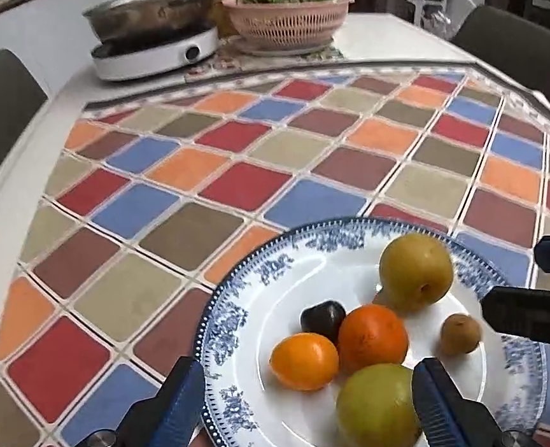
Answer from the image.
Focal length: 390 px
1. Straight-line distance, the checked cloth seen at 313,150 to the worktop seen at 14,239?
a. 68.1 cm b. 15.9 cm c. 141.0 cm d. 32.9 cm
d
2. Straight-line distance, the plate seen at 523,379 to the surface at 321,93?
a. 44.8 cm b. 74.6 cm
a
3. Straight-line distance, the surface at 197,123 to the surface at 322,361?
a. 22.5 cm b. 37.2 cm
b
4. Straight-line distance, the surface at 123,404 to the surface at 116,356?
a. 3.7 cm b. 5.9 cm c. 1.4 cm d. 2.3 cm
a
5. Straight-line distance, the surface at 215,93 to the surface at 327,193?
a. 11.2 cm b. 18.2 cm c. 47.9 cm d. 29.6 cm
d
